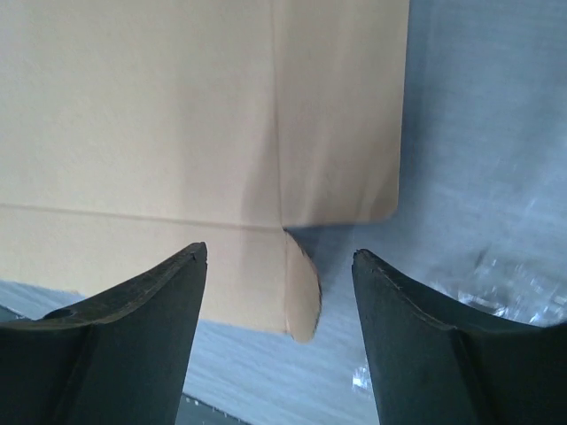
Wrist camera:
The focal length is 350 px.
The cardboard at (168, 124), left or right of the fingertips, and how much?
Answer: 6.0 centimeters left, more or less.
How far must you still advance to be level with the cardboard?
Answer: 7.2 centimeters more.
